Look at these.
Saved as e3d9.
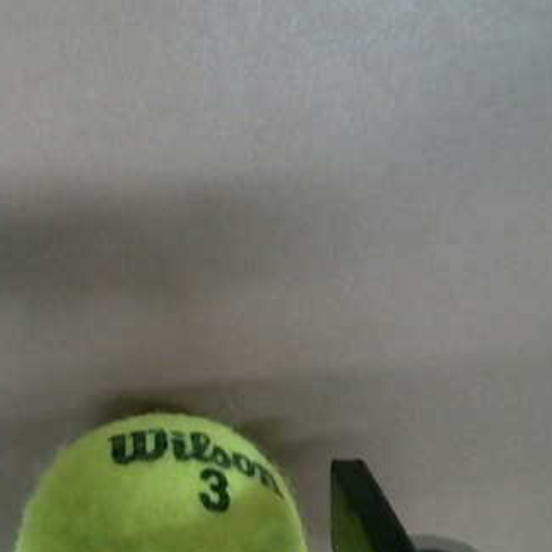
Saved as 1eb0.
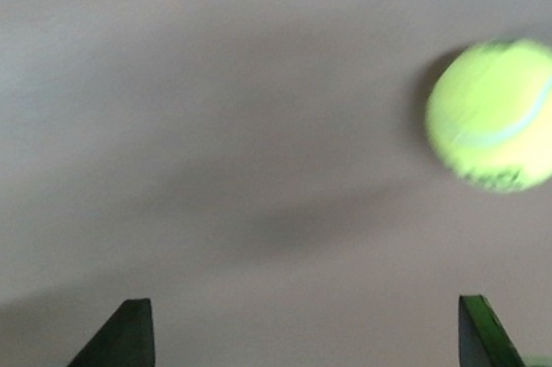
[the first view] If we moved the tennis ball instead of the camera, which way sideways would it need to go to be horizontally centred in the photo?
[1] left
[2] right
[2] right
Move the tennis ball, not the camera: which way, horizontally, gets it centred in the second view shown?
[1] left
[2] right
[1] left
